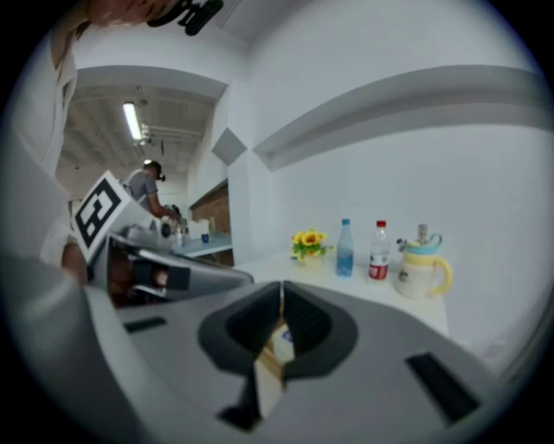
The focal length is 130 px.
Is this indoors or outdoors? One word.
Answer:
Indoors
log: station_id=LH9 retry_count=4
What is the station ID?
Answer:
The station ID is LH9.
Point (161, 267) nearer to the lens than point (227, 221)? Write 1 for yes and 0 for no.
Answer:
1
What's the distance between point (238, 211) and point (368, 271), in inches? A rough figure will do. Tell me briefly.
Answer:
Close to 36 inches.
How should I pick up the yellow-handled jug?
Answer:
Grip its handle and keep it upright.
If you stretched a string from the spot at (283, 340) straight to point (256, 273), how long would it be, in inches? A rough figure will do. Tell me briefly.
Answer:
Roughly 16 inches.
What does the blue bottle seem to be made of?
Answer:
It seems to be made of clear, blue-tinted plastic.
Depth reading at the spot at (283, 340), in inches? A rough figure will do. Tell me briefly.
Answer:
The camera is 6 inches from the spot at (283, 340).
